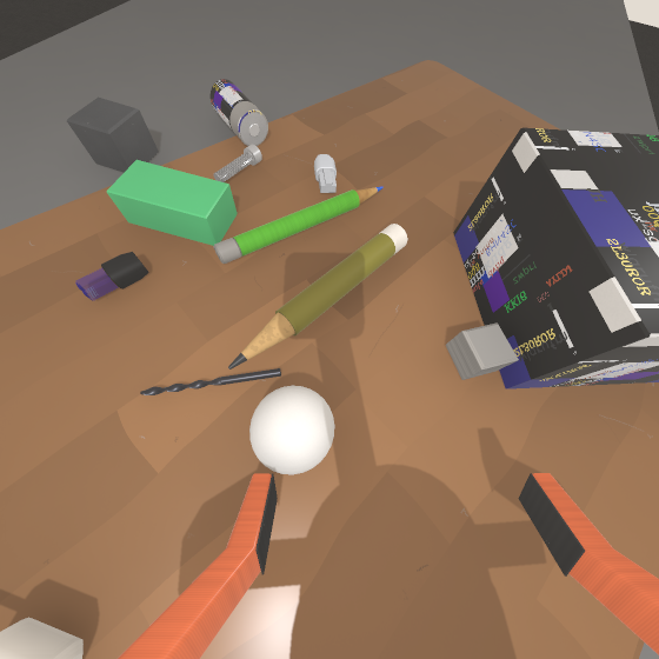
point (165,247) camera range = 18.0 cm.
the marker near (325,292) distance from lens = 15.5 cm.
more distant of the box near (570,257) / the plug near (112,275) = The plug.
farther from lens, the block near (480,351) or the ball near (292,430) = The block.
